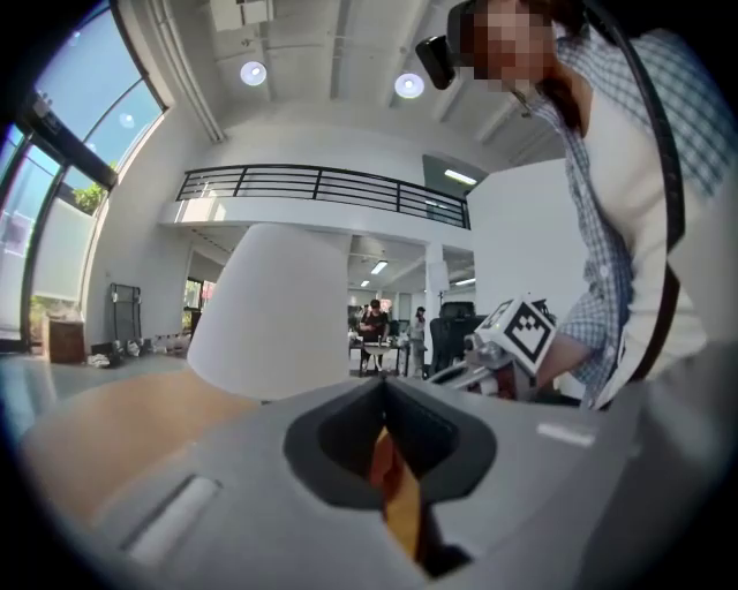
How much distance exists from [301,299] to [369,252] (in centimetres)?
390.4

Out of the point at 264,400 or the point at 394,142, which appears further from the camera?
the point at 394,142

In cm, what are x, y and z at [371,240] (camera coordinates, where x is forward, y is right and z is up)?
(334.8, -7.7, 105.2)

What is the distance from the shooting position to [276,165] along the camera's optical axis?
246.4cm

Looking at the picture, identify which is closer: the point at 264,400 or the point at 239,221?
the point at 264,400

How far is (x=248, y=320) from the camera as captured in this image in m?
0.131

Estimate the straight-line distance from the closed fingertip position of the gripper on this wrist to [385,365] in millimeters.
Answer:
2970

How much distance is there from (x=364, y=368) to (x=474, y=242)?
114.23 inches

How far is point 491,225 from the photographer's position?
2.382m

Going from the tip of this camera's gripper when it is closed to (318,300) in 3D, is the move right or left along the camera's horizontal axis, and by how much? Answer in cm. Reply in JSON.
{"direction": "left", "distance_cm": 6.8}

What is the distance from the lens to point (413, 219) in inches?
107.53

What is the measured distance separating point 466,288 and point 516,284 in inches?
128.84

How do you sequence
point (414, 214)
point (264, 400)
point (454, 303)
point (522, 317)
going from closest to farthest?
1. point (264, 400)
2. point (522, 317)
3. point (454, 303)
4. point (414, 214)

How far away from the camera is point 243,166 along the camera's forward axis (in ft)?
7.659

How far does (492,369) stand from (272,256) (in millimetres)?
250

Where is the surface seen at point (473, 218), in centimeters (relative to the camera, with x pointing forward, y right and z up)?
(283.9, 181.9, 139.9)

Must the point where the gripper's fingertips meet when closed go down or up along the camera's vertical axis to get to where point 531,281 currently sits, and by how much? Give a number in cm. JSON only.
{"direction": "up", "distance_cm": 19.2}

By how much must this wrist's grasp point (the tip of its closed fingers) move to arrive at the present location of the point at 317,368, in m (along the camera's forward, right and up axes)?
(0.049, -0.066, -0.021)

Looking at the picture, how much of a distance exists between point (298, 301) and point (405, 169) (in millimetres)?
3795

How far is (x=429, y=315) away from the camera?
2.481m

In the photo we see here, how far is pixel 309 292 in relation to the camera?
0.170 metres

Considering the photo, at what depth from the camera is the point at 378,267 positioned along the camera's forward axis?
4131 mm

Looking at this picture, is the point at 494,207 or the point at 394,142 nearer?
the point at 494,207

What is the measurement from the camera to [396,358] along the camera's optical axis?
113.53 inches

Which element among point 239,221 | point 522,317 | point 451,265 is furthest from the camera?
point 451,265

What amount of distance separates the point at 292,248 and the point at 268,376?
0.125m

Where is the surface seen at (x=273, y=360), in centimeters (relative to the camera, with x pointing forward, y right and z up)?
(13.3, -8.9, -5.9)
